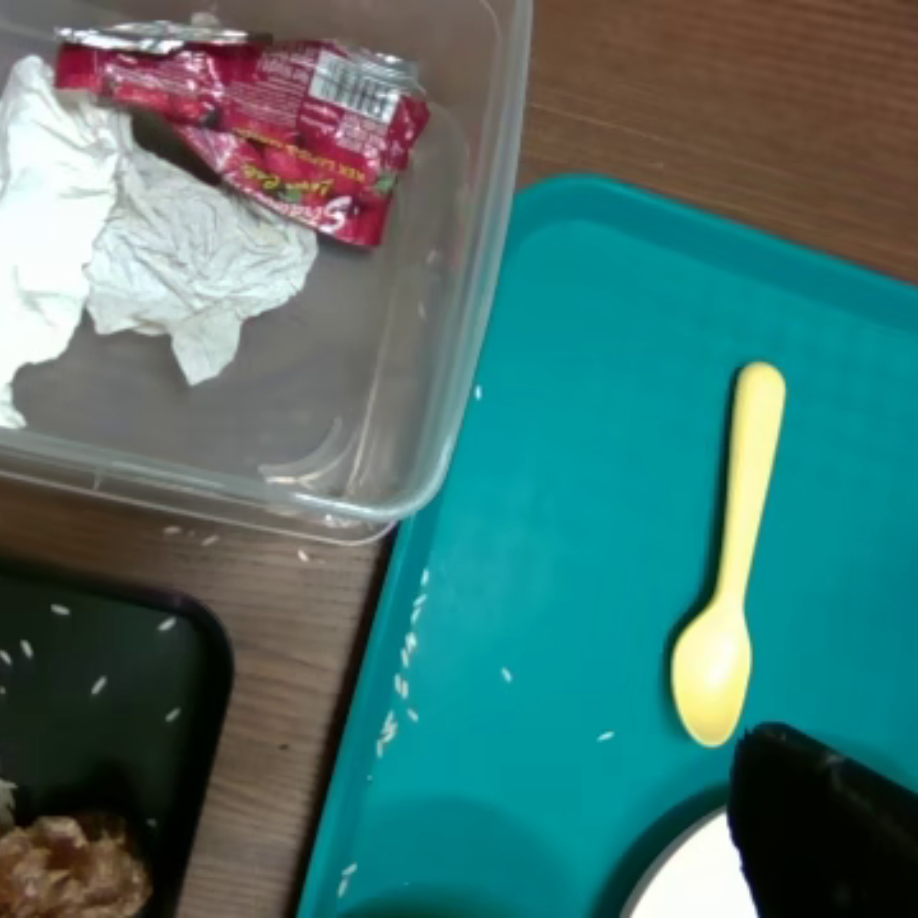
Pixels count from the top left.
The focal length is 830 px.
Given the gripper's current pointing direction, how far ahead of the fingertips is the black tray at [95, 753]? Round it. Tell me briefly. 15 cm from the fingertips.
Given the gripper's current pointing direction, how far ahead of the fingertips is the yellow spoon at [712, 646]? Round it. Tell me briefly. 19 cm from the fingertips.
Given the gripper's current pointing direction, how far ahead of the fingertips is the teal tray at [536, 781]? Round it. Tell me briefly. 17 cm from the fingertips.
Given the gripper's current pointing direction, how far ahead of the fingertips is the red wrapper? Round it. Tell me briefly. 27 cm from the fingertips.
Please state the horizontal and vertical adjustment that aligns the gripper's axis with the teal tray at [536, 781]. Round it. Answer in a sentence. It's 8 cm right and 18 cm down in the gripper's frame.
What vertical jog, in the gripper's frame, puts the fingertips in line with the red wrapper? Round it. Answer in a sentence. Move 5 cm up.
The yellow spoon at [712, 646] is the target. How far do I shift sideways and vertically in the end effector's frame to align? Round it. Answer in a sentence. Go 15 cm right and 14 cm down.
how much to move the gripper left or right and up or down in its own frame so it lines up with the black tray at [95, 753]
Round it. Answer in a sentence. You'd move 9 cm left and 16 cm down.
